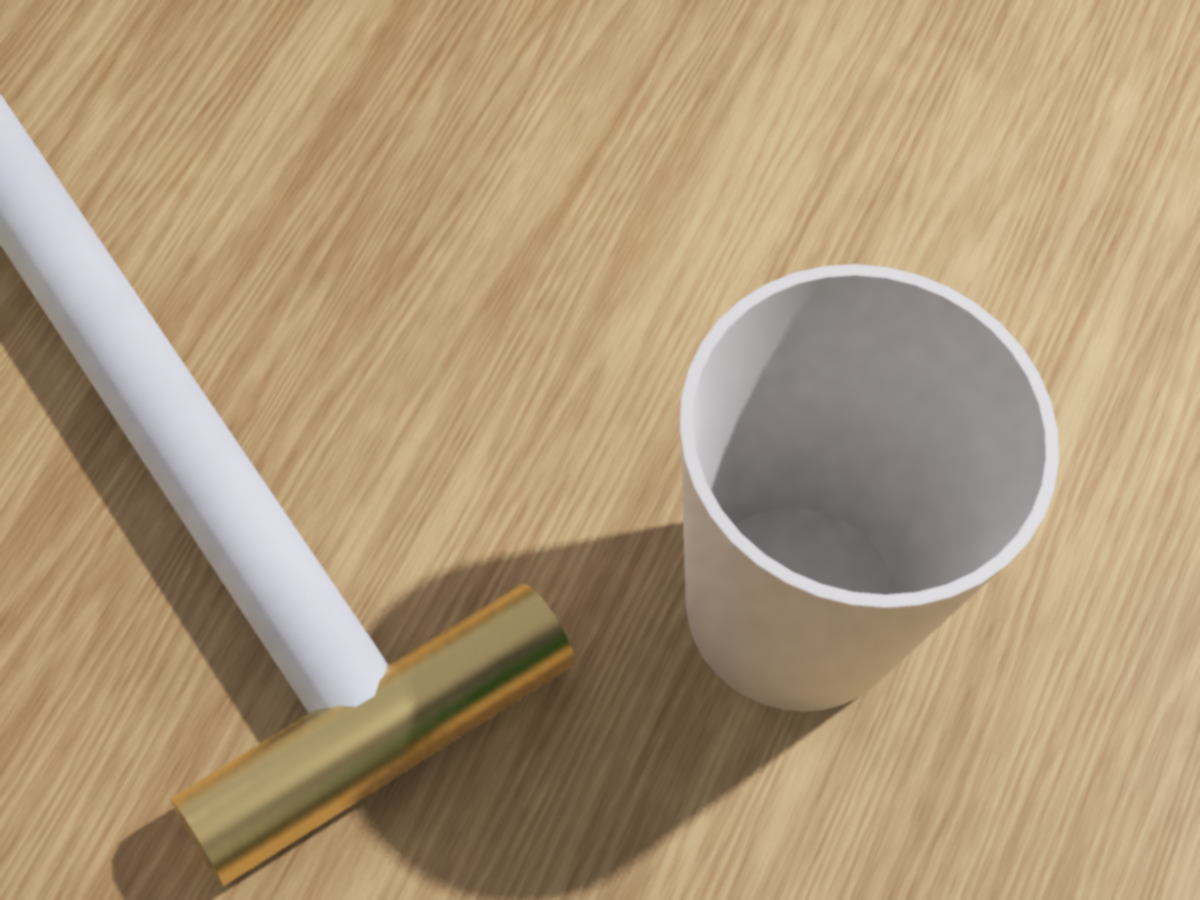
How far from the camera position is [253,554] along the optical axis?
0.575m

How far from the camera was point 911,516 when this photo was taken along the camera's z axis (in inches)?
23.17

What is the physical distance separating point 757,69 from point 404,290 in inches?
5.54

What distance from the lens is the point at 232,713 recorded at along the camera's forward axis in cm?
58.1

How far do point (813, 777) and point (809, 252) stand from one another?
169mm

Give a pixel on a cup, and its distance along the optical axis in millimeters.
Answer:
(852, 477), 597 millimeters

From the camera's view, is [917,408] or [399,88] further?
[399,88]

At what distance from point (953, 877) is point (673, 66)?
0.274m

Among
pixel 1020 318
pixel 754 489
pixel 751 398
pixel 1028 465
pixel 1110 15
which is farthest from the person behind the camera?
pixel 1110 15

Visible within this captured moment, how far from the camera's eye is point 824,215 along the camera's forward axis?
2.183 feet

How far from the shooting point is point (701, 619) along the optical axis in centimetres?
57.1

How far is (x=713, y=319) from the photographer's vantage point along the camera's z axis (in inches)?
25.44

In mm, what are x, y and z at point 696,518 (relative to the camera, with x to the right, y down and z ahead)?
(23, 16, 511)

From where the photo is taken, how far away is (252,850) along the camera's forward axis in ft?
1.787

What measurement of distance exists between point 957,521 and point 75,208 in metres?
0.272

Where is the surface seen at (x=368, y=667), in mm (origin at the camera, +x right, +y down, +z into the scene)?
(-62, 58, 564)

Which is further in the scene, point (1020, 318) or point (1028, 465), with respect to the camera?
point (1020, 318)

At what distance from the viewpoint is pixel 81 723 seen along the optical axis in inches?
22.70
